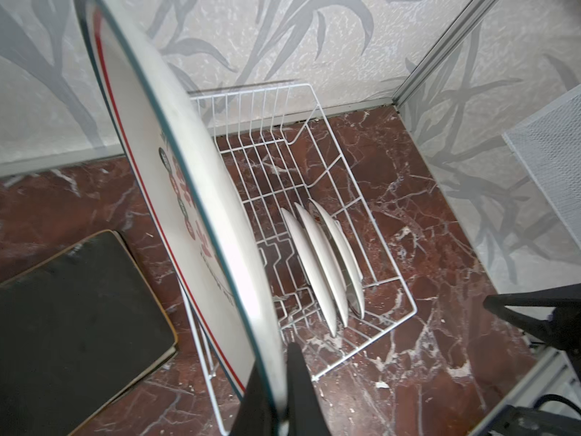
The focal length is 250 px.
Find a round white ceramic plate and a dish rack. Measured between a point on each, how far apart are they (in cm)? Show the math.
Round white ceramic plate: pixel (354, 288), depth ≈ 33.0 cm
Dish rack: pixel (281, 152), depth ≈ 57.1 cm
Difference in the image plane ≈ 25.1 cm
Depth difference = 57.1 - 33.0 = 24.1 cm
Straight-line distance = √(difference in the image plane² + depth difference²) = √(25.1² + 24.1²) = 34.8 cm
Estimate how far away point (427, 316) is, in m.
0.536
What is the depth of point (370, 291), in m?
0.518
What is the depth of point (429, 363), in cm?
50.2
